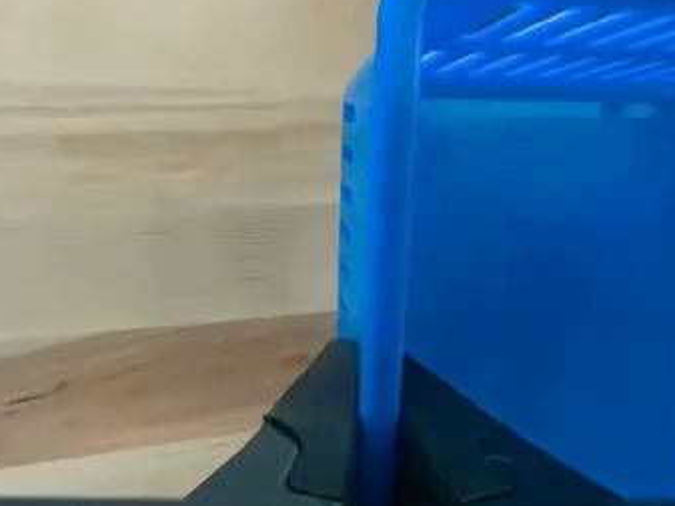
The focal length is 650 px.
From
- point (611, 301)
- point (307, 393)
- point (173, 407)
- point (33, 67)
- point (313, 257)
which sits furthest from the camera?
point (313, 257)

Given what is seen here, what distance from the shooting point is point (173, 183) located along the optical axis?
0.790 feet

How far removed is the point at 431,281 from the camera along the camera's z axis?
0.569 ft

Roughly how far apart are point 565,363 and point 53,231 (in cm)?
17.4

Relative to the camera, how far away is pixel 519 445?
2.75 inches

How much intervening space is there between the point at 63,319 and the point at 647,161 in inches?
7.68

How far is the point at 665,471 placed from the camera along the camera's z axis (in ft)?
0.660

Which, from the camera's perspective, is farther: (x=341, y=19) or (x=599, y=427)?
(x=341, y=19)

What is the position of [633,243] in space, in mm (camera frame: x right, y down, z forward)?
(84, -3, 186)

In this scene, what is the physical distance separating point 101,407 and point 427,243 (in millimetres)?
139

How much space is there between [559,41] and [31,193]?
7.12 inches

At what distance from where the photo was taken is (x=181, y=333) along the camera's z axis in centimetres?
24.4

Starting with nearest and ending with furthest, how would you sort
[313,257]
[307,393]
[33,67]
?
[307,393] < [33,67] < [313,257]

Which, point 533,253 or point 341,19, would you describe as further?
point 341,19

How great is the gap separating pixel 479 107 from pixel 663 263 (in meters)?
0.074

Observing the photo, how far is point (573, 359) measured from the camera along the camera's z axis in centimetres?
18.9

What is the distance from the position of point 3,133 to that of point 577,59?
18.3cm

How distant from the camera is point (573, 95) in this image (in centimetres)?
17.0

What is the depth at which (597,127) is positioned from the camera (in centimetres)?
17.6

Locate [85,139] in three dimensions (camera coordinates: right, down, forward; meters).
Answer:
(-0.090, -0.041, 0.228)

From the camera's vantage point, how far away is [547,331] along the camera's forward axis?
0.608ft

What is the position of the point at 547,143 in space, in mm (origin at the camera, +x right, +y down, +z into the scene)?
(56, -29, 174)

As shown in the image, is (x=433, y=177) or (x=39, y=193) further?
(x=39, y=193)
